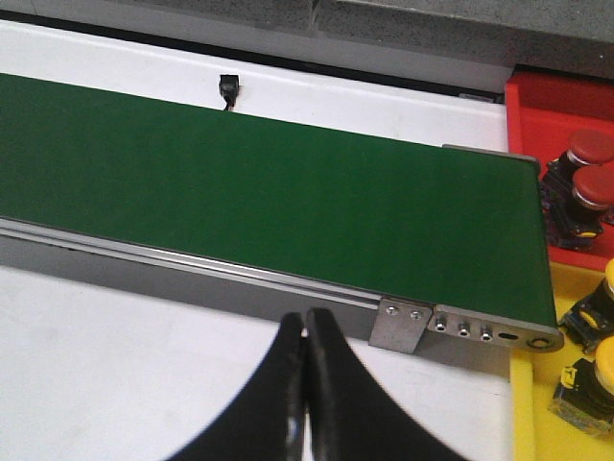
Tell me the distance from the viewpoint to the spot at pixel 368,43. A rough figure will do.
52cm
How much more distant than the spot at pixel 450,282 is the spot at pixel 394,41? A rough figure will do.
19cm
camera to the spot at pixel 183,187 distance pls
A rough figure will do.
35cm
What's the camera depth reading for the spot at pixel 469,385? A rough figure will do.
34cm
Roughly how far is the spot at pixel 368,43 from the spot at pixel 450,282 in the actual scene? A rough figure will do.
32cm
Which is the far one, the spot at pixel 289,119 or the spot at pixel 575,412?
The spot at pixel 289,119
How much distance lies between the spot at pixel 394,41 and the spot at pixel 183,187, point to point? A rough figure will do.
29cm
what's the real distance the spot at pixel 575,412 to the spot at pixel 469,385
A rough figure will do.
7cm
